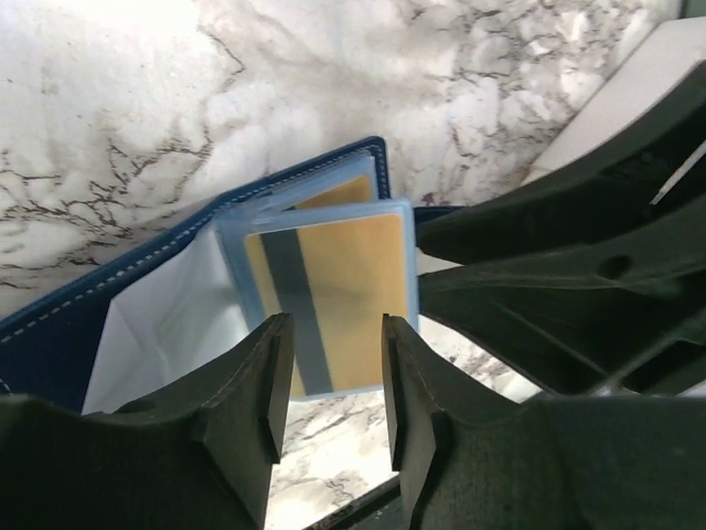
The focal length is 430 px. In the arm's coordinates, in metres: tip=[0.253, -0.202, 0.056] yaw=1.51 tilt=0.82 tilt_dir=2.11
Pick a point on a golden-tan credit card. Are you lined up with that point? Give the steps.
Golden-tan credit card: at (331, 298)
Where the gripper would land if it went straight down: (306, 305)
Error right in the image ≈ 0.008 m
Error up in the image ≈ 0.001 m
Image right, in the arm's axes = (cos(yaw), sin(yaw)) = (cos(1.51), sin(1.51)) = (0.061, 0.998)
Image up, in the arm's axes = (-sin(yaw), cos(yaw)) = (-0.998, 0.061)
Move = error right × image right + error up × image up = 0.008 × (0.061, 0.998) + 0.001 × (-0.998, 0.061) = (-0.001, 0.008) m
Goal = tip + move = (0.253, -0.202) + (-0.001, 0.008) = (0.252, -0.194) m
Distance to move = √((-0.001)² + 0.008²) = 0.008 m
Lined up (within 0.02 m)? 0.008 < 0.02, so yes
